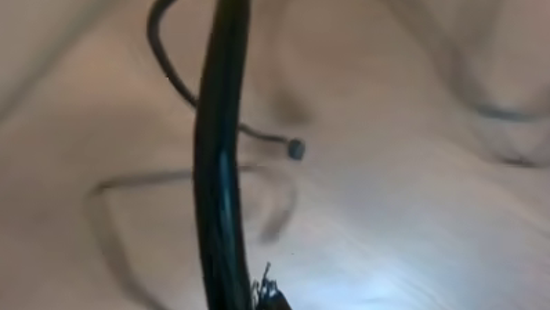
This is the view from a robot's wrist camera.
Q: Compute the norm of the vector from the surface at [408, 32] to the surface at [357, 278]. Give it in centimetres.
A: About 25.2 cm.
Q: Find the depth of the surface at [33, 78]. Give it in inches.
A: About 15.8 in.
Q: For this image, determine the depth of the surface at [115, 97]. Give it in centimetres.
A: About 41.0 cm.
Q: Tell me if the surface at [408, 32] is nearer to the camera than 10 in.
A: No.
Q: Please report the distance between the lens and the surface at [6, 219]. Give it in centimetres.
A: About 37.5 cm.
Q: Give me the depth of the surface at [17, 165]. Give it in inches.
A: About 15.2 in.
